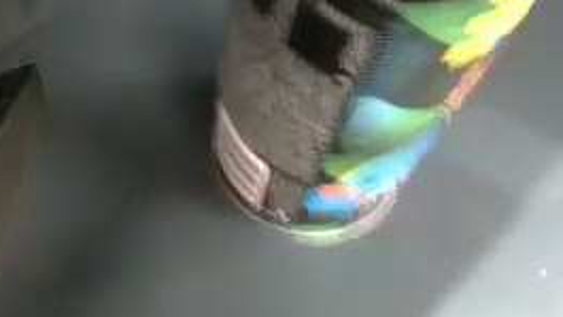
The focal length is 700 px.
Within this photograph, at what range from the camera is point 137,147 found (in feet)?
0.753

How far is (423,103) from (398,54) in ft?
0.069

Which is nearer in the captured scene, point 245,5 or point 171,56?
point 245,5

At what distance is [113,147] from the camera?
228mm

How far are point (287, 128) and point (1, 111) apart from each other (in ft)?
0.234

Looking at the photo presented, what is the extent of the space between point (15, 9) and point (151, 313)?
0.358 ft

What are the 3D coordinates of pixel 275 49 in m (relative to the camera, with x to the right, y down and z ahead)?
(-0.001, -0.022, 0.141)

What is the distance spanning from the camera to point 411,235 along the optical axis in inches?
9.10

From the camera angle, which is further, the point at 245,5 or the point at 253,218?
the point at 253,218

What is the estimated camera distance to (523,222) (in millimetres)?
239

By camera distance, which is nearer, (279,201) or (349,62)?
(349,62)

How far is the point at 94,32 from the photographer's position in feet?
0.796

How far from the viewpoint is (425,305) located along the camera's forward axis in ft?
0.731

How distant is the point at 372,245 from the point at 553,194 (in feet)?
0.224

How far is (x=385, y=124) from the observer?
146 millimetres

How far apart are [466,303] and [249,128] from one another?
0.321 feet

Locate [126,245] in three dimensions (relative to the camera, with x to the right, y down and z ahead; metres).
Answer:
(-0.048, 0.027, 0.217)

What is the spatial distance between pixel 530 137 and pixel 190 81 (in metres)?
0.123

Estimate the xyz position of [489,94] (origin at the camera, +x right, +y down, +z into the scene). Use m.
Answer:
(0.076, -0.024, 0.257)

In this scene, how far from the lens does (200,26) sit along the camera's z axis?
9.91 inches

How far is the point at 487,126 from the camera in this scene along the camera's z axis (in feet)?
0.823
